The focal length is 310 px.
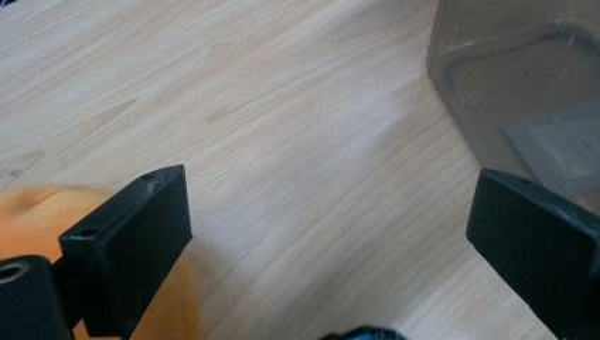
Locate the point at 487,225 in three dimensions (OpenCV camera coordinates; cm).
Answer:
(5.0, 1.5, 8.2)

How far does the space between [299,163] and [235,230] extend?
0.183ft

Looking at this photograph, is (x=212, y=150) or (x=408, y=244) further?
(x=212, y=150)

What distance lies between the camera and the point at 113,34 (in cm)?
26.5

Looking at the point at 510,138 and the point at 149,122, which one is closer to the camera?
the point at 510,138

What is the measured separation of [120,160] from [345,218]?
0.155m

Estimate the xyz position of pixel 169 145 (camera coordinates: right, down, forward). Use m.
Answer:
(-0.089, -0.017, 0.209)

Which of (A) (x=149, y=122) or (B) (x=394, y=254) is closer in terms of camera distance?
(B) (x=394, y=254)

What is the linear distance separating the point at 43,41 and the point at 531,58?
39.6cm

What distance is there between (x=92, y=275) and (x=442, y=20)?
270 millimetres

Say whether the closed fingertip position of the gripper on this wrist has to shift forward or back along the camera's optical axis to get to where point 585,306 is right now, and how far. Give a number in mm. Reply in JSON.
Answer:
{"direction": "back", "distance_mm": 54}

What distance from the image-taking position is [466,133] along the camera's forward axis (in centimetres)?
19.1

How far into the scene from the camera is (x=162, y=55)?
248 mm

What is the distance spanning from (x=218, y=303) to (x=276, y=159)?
8.9 centimetres

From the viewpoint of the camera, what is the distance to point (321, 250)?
16.9 cm

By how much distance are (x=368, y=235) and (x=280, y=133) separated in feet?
0.282

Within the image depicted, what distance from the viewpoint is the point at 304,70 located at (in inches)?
8.92

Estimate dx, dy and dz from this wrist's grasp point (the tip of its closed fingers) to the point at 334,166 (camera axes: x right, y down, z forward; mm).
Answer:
(12, -10, 77)

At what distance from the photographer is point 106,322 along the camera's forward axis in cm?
6.1

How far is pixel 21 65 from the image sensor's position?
10.25 inches

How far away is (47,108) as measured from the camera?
0.236 meters

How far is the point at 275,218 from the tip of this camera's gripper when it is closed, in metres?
0.073

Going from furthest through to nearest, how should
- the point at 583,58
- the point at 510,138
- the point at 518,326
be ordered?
the point at 583,58 > the point at 510,138 > the point at 518,326

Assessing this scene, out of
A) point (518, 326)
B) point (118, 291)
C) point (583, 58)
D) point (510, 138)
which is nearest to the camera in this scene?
point (118, 291)

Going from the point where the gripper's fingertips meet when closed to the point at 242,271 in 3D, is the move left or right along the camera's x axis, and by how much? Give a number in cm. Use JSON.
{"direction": "left", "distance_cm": 4.1}

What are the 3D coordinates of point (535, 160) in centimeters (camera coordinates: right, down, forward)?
(13.9, -0.6, 18.0)

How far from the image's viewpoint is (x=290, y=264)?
16.8 cm
